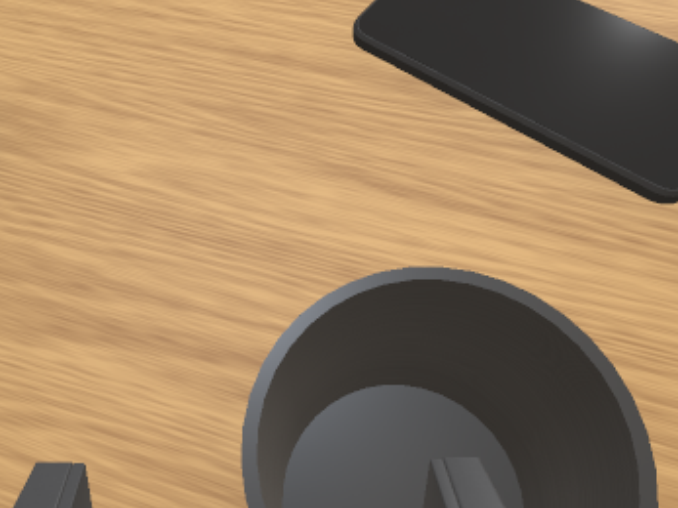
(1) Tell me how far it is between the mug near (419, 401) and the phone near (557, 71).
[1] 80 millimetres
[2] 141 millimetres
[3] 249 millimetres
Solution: [2] 141 millimetres
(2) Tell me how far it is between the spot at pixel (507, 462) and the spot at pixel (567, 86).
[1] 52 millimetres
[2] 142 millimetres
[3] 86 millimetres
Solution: [2] 142 millimetres
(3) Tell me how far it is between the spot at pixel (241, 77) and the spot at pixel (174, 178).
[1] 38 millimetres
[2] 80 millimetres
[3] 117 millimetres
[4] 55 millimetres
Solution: [4] 55 millimetres
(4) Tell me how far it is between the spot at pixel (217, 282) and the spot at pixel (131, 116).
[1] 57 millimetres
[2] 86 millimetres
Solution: [2] 86 millimetres
